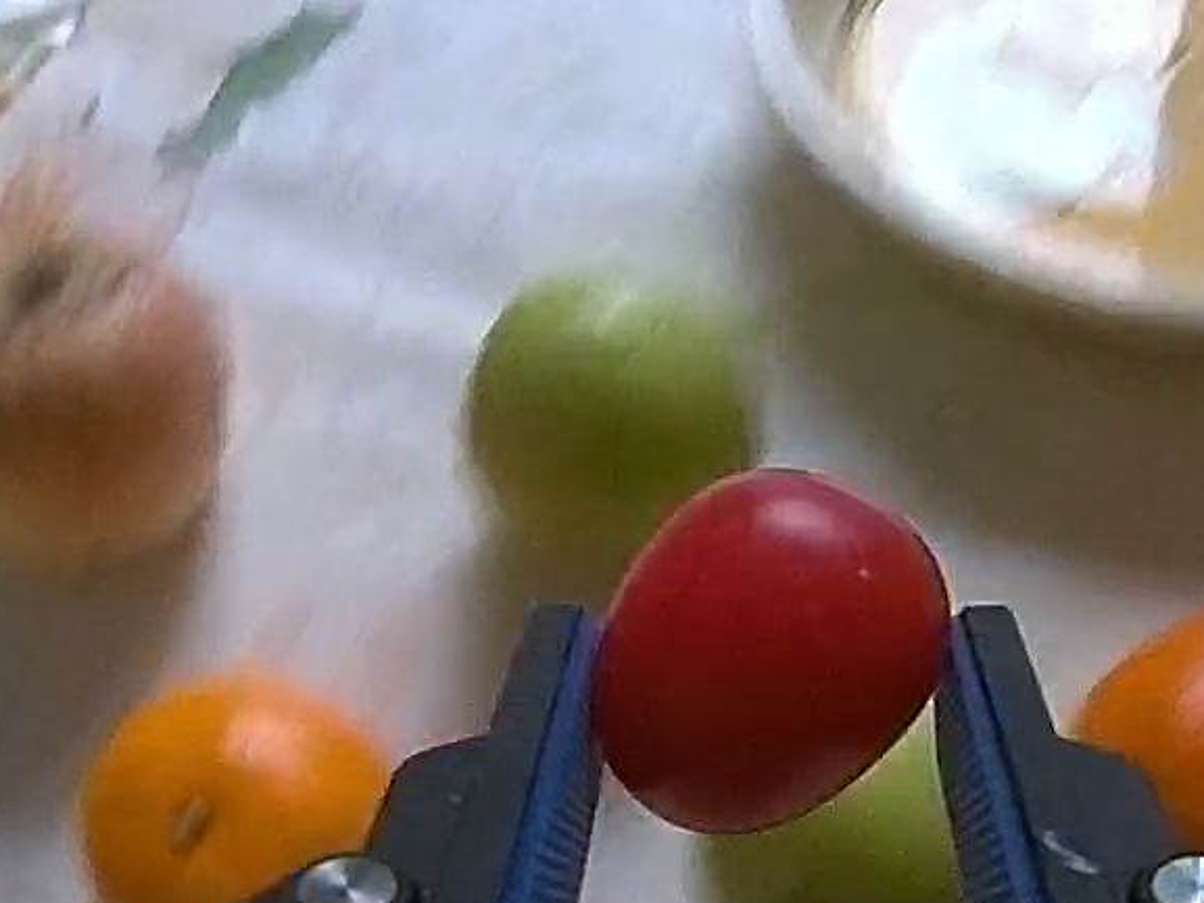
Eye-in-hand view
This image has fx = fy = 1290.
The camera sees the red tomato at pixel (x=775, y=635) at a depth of 11 centimeters.
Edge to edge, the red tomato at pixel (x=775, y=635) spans 3 centimeters.
